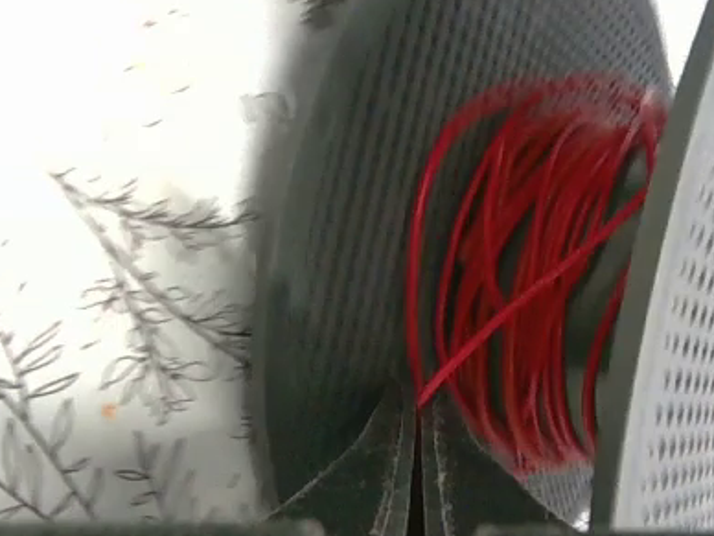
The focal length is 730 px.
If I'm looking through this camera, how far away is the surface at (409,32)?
0.148 meters.
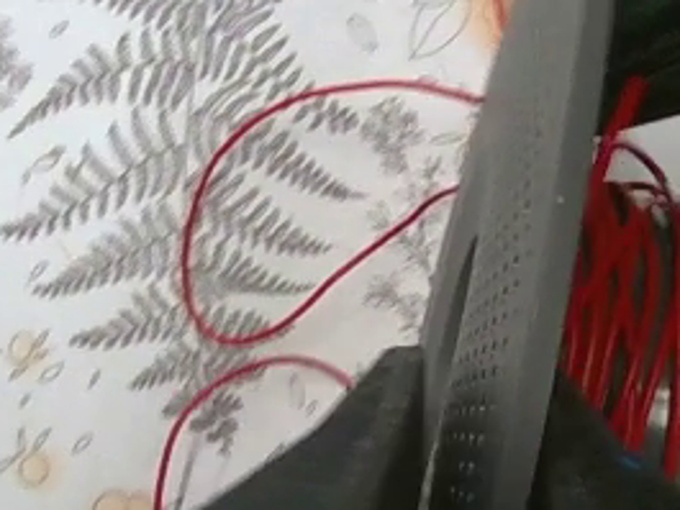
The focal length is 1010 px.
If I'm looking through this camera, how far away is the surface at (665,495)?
0.088 meters.
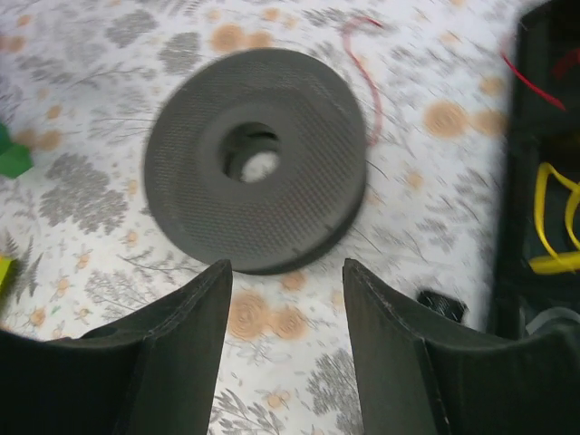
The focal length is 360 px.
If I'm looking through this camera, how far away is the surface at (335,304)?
0.321 meters.
